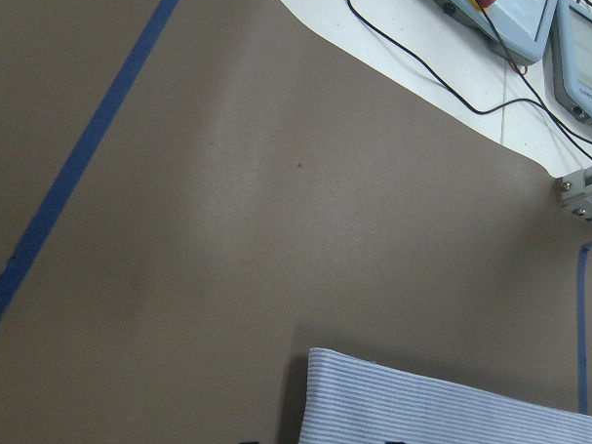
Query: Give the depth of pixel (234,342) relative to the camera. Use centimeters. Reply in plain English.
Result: The z-distance from the camera to pixel (234,342) is 24.8 centimeters.
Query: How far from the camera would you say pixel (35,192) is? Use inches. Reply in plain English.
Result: The camera sees pixel (35,192) at a depth of 8.9 inches.
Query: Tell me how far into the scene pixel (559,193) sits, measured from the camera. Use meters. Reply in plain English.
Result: From where the picture was taken, pixel (559,193) is about 0.419 meters away.
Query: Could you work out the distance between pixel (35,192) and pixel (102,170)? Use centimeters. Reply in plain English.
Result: A straight line from pixel (35,192) to pixel (102,170) would be 3.5 centimeters long.
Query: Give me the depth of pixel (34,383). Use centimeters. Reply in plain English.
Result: Relative to the camera, pixel (34,383) sits at a depth of 20.2 centimeters.
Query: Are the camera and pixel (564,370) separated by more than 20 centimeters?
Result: Yes.
